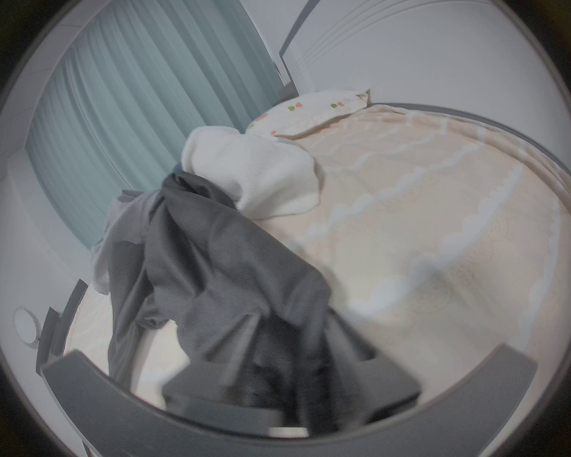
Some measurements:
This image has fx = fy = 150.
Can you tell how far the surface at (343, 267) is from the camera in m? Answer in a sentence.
From where the picture was taken, the surface at (343, 267) is about 0.099m away.

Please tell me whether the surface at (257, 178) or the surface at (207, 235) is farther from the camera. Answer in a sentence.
Of the surface at (257, 178) and the surface at (207, 235), the one with the larger depth is the surface at (257, 178).

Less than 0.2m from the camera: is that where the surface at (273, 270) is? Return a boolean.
True

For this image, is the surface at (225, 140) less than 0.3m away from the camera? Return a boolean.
True

